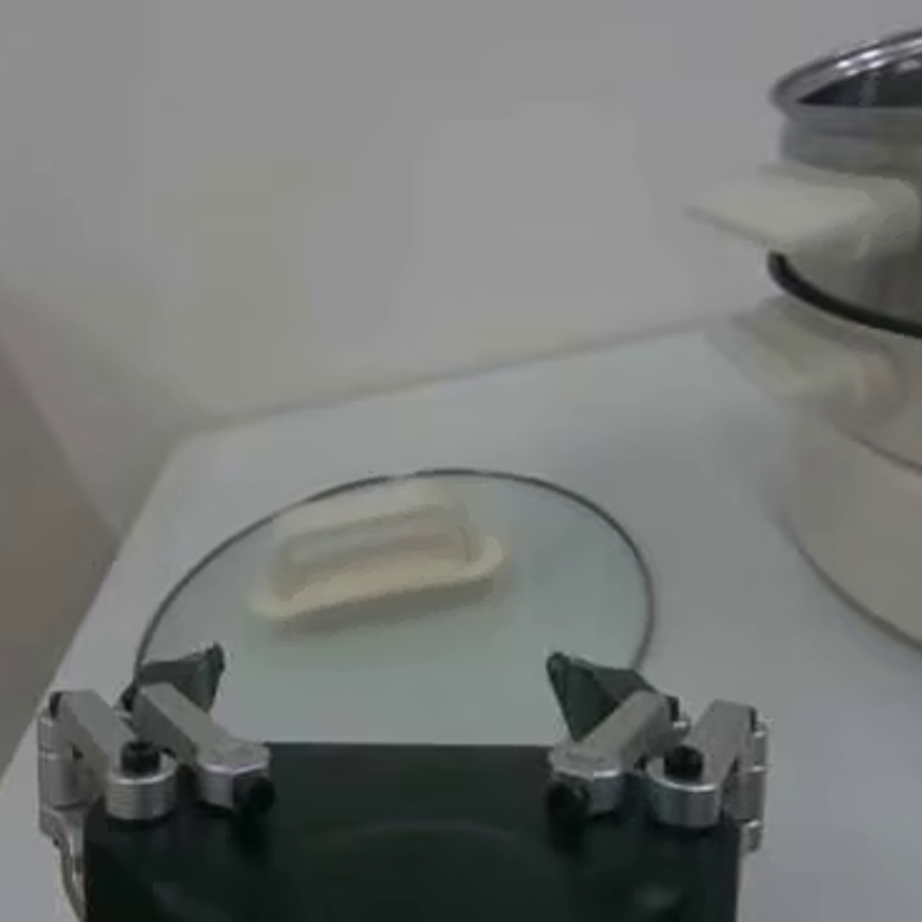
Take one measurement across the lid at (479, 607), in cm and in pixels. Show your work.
Real span ≈ 27.1 cm
Endpoints: (161, 607), (652, 607)
Span in pixels = 652 − 161 = 491 px
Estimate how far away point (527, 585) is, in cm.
42.7
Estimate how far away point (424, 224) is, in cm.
64.8
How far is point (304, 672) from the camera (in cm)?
40.8
